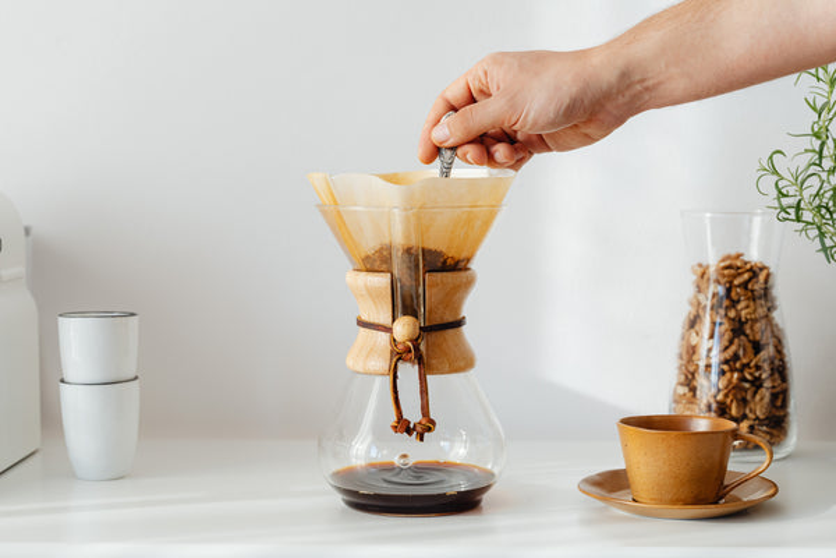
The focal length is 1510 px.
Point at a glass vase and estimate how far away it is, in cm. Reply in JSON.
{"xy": [736, 331], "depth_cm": 118.7}
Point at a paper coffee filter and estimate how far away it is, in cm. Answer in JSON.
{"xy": [411, 214], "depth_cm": 102.3}
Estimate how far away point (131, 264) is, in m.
1.320
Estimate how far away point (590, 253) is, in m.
1.309
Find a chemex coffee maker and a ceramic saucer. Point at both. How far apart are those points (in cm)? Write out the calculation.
Chemex coffee maker: at (413, 342), depth: about 102.5 cm
Ceramic saucer: at (624, 501), depth: about 103.3 cm
Difference across the image: about 18.1 cm
Depth difference = 103.3 - 102.5 = 0.8 cm
Straight-line distance = sqrt(difference across the image^2 + depth difference^2) = sqrt(18.1^2 + 0.8^2) = 18.1 cm
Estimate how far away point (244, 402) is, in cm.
132.6
